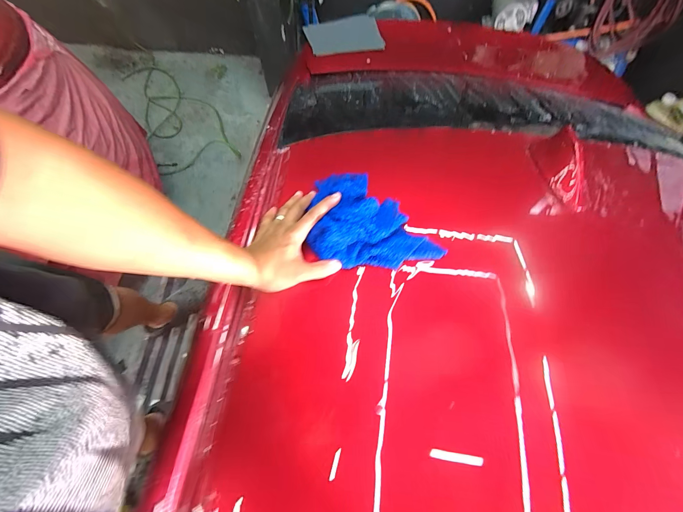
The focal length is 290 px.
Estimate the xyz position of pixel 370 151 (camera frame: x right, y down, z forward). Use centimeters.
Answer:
(6.5, -23.0, 64.7)

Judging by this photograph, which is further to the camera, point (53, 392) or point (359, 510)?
point (359, 510)

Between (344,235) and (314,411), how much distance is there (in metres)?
0.41

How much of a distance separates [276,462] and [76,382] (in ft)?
1.48

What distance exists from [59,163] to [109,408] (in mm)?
188

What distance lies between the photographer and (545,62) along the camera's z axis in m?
1.23

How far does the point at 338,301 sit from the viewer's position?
0.70 m

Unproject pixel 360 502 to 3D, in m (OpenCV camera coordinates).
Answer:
(0.032, 0.423, 0.502)

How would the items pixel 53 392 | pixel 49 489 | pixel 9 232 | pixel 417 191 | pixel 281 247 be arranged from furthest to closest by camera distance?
pixel 417 191, pixel 281 247, pixel 9 232, pixel 53 392, pixel 49 489

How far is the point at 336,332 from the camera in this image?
69.1cm

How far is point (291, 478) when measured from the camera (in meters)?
0.52

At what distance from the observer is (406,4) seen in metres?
2.22

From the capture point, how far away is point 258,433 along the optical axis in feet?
1.83

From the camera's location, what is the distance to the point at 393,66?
111.0 centimetres

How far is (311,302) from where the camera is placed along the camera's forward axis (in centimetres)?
69.3

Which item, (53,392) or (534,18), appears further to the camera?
(534,18)

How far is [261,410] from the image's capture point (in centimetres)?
58.3

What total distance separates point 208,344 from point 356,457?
1.222ft

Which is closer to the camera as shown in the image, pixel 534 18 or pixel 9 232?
pixel 9 232

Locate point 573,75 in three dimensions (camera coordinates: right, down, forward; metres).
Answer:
(0.969, -0.755, 1.220)

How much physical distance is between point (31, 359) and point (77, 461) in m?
0.07

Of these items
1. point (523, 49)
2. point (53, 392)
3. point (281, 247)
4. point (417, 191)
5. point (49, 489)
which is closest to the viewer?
point (49, 489)
